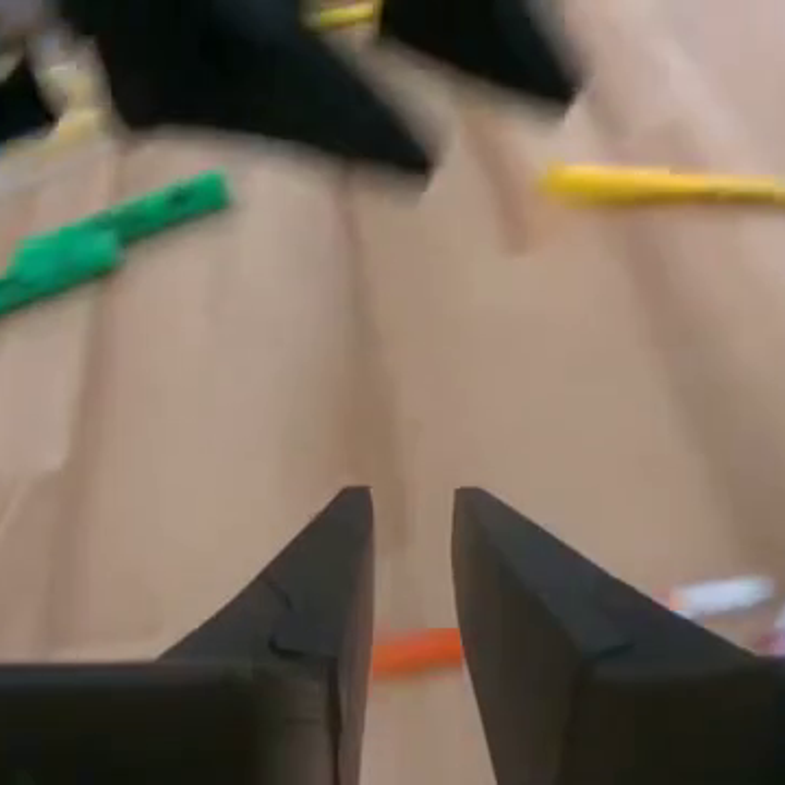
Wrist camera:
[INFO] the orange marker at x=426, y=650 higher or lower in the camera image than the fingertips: Lower.
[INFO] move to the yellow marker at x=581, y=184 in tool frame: Right by 10.1 centimetres; up by 3.2 centimetres; forward by 26.2 centimetres.
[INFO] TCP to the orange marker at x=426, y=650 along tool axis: 9.2 centimetres.
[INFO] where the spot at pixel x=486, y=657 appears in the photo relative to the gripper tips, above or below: Below.
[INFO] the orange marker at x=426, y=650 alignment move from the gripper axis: Right by 1.4 centimetres; down by 10.4 centimetres.
